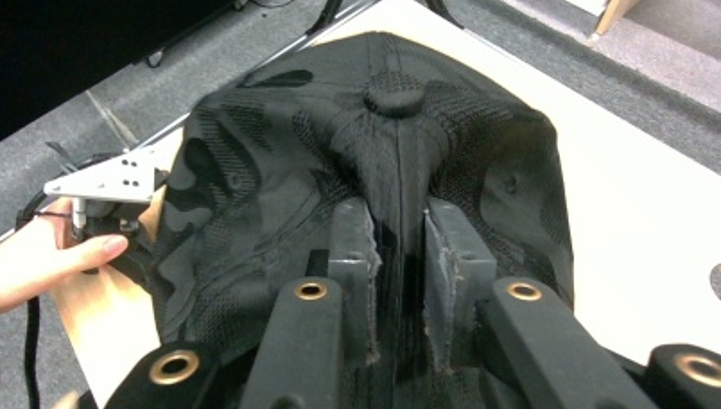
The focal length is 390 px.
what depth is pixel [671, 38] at 131cm
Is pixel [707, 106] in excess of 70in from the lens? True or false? false
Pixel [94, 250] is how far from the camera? 32cm
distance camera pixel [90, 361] 38cm
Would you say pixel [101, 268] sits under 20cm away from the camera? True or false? false
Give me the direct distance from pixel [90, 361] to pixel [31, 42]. 126cm
